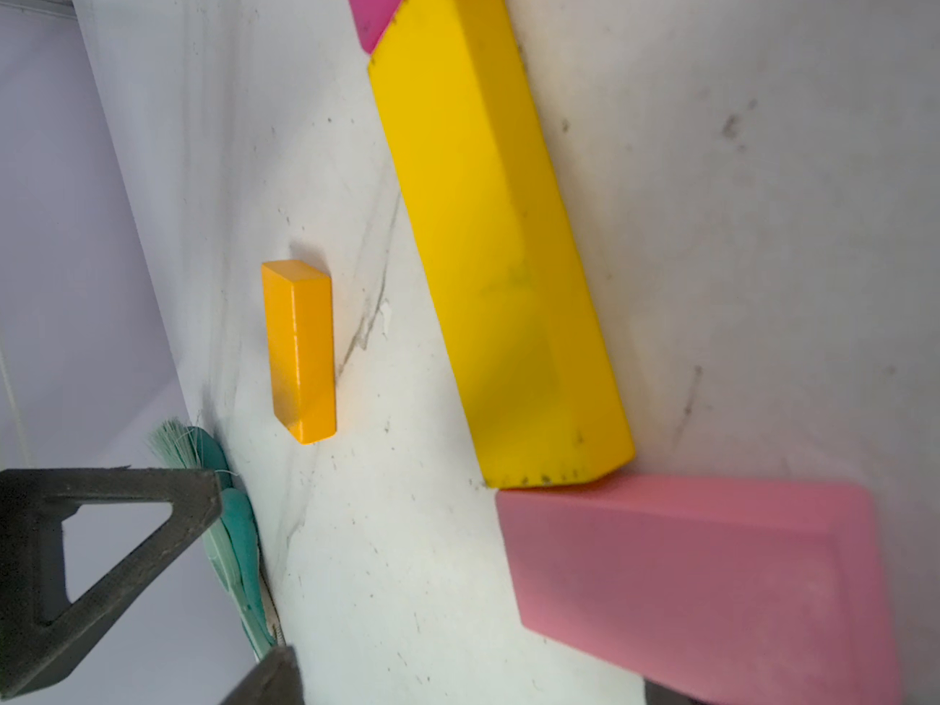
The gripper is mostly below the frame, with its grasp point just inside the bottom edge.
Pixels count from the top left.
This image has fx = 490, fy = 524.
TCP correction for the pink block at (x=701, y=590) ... Right by 0.03 metres and up by 0.03 metres
